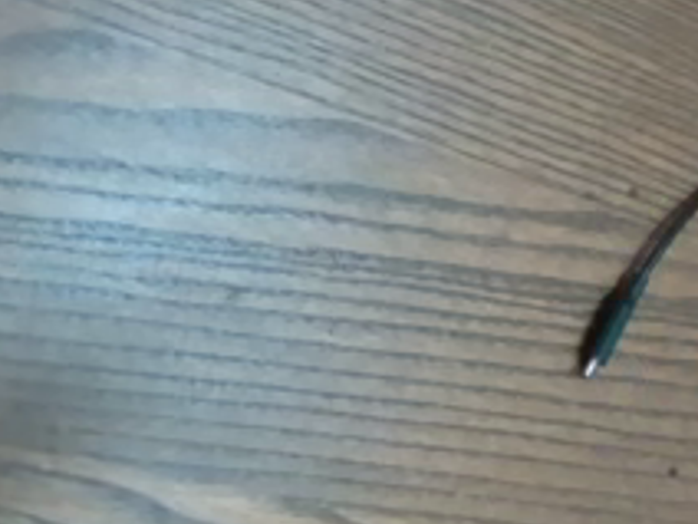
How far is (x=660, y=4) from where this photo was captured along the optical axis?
385 millimetres

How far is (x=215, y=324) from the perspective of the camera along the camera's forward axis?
1.067 feet

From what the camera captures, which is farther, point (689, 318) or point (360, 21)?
point (689, 318)

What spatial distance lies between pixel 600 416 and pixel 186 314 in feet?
0.505

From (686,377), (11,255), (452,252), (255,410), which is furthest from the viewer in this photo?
(686,377)

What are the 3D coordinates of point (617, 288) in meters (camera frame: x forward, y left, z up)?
(0.379, -0.096, -0.010)

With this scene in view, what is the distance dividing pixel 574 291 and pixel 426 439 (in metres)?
0.075

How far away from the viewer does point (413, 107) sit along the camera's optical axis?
0.349m

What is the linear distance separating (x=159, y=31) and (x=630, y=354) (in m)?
0.195

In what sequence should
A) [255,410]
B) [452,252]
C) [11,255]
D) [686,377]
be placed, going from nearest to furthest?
[11,255], [255,410], [452,252], [686,377]

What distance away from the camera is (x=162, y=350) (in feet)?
1.049

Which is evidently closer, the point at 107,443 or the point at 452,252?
the point at 107,443

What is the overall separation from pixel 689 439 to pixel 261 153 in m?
0.192

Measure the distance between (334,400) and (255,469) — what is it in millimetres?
33

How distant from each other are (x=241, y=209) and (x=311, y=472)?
0.085 m

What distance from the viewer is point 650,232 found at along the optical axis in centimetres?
38.4

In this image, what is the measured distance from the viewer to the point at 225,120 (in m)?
0.327

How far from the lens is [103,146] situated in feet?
1.029

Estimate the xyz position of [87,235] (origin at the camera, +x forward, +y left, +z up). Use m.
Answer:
(0.312, 0.075, 0.007)

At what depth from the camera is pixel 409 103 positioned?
349 mm

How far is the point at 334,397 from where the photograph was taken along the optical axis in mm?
339

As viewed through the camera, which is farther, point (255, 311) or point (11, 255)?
point (255, 311)

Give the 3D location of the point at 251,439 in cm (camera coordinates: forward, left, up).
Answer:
(33.0, 3.0, -5.5)
